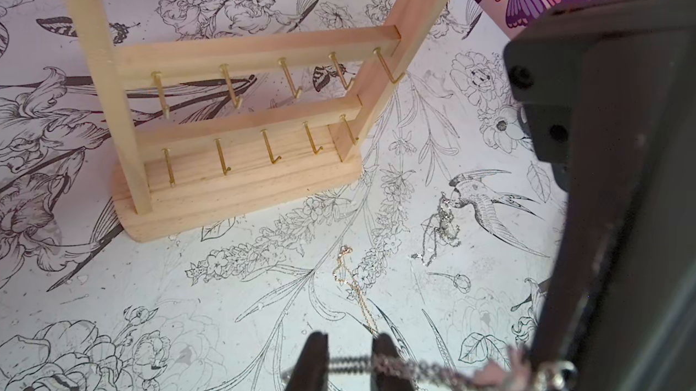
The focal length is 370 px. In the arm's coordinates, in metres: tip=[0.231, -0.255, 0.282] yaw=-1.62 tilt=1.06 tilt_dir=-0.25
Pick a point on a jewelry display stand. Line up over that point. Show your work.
Jewelry display stand: pixel (243, 52)
Spot straight below the gripper: (247, 380)
Offset right in the picture ≈ -0.045 m
Offset up in the picture ≈ 0.170 m
Picture right, in the arm's axes = (cos(yaw), sin(yaw)) = (cos(-1.62), sin(-1.62)) = (-0.049, -0.999)
Picture up, in the arm's axes = (-sin(yaw), cos(yaw)) = (0.999, -0.049)
Move = offset right × picture right + offset up × picture up = -0.045 × (-0.049, -0.999) + 0.170 × (0.999, -0.049) = (0.172, 0.037) m
New position = tip + move = (0.231, -0.255) + (0.172, 0.037) = (0.403, -0.218) m
Distance to move = √(0.172² + 0.037²) = 0.176 m
Already lined up (within 0.02 m)? 0.176 ≥ 0.02, so no
